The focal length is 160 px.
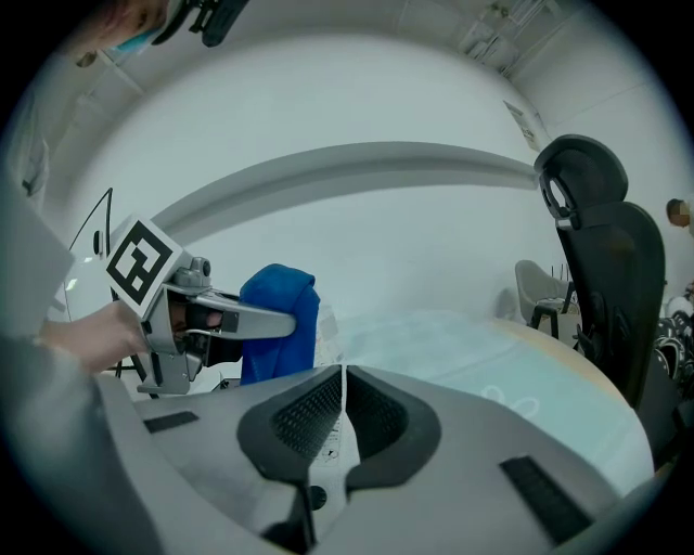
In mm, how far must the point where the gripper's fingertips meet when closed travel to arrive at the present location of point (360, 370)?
18

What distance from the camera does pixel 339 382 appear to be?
9.8 cm

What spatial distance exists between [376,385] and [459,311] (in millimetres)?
1012

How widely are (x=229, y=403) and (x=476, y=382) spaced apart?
34.7cm

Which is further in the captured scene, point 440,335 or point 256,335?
point 440,335

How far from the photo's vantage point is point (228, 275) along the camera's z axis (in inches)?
26.79

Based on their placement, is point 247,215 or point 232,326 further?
point 247,215

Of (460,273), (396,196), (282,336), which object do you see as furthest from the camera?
(460,273)

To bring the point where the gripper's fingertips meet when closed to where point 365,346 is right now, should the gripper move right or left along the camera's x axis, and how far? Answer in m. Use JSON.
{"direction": "right", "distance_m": 0.063}

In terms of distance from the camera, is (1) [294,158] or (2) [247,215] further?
(2) [247,215]

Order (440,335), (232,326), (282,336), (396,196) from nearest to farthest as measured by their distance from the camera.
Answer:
(232,326), (282,336), (440,335), (396,196)

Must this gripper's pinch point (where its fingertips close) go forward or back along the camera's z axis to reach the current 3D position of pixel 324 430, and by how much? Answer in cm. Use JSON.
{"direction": "back", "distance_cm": 2.9}

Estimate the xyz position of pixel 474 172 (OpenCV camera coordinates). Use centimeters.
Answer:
(82.4, -70.9, 78.3)

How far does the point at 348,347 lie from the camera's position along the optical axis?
489 mm

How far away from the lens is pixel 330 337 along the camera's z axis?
35.7 centimetres

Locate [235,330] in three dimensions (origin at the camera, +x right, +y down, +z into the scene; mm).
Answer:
(-98, 42, 125)

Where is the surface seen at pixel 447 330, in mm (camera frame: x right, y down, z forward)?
(287, 137, 417)

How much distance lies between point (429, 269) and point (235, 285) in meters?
0.966

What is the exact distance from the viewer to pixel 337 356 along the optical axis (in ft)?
1.208

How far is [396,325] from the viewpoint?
0.550 metres

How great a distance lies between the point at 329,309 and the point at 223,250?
657 mm

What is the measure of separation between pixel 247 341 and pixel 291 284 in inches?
3.07

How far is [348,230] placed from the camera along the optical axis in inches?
28.75

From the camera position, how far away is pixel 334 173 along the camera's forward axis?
27.41 inches

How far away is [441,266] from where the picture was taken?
2.634 feet

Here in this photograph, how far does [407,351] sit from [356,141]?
0.777 metres

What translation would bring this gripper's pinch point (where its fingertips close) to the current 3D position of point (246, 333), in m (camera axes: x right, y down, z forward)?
(-0.084, -0.007, 0.025)
